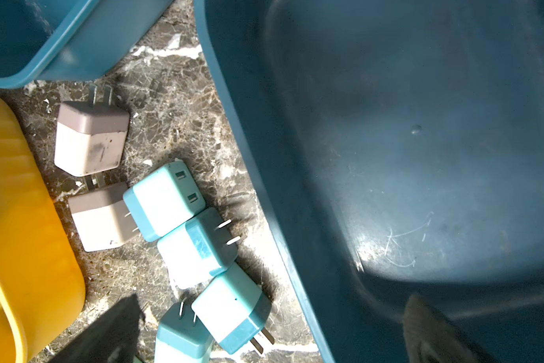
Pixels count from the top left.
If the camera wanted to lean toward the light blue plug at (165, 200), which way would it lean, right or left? Left
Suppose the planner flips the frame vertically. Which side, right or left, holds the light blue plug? Left
